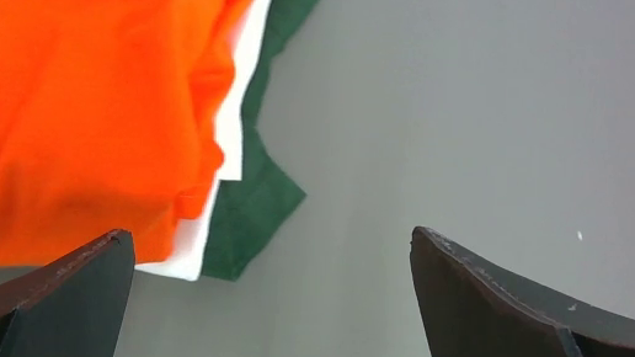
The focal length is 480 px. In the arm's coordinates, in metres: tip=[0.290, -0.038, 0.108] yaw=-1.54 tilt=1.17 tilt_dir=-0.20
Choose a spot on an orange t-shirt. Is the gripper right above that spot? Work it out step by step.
Orange t-shirt: pixel (51, 54)
Spot straight below the gripper: (196, 257)
Offset right in the picture ≈ -0.068 m
Offset up in the picture ≈ 0.071 m
Picture right, in the arm's axes = (cos(yaw), sin(yaw)) = (cos(-1.54), sin(-1.54)) = (0.031, -1.000)
Picture up, in the arm's axes = (-sin(yaw), cos(yaw)) = (1.000, 0.031)
Move = offset right * picture right + offset up * picture up = -0.068 * (0.031, -1.000) + 0.071 * (1.000, 0.031) = (0.069, 0.070) m
New position = tip + move = (0.290, -0.038) + (0.069, 0.070) = (0.359, 0.032) m
Length of the move = sqrt(0.069^2 + 0.070^2) = 0.098 m
Lined up (within 0.02 m)? 0.098 >= 0.02, so no
